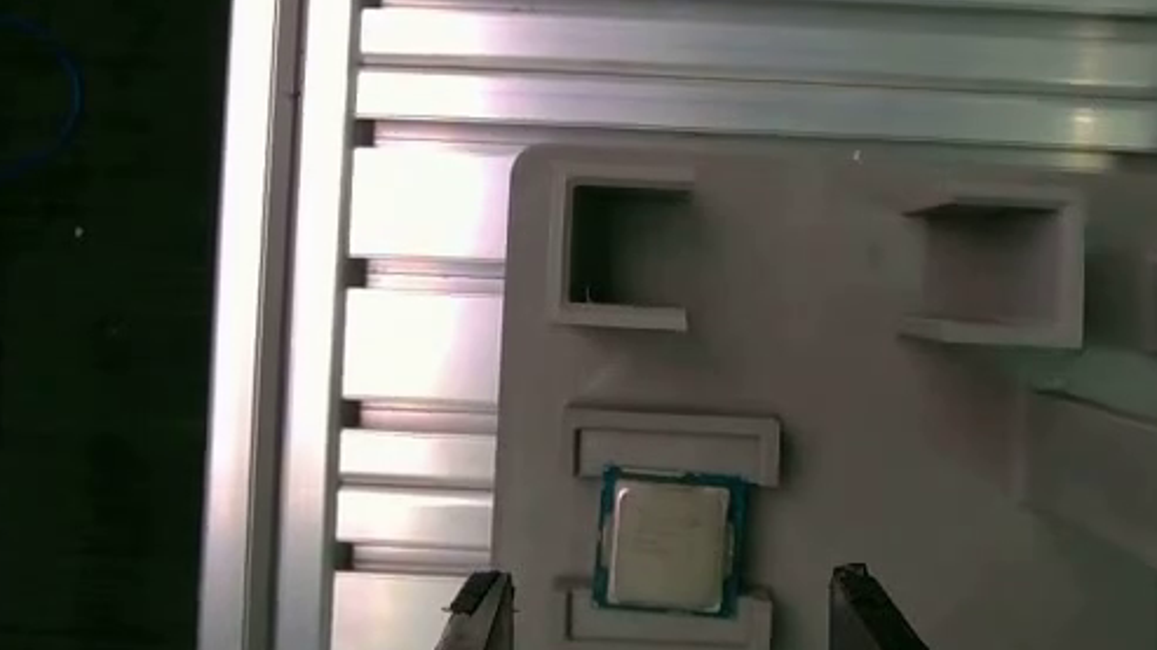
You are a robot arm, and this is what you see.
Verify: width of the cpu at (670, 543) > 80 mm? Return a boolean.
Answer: False
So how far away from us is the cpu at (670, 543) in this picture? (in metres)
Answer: 0.239 m
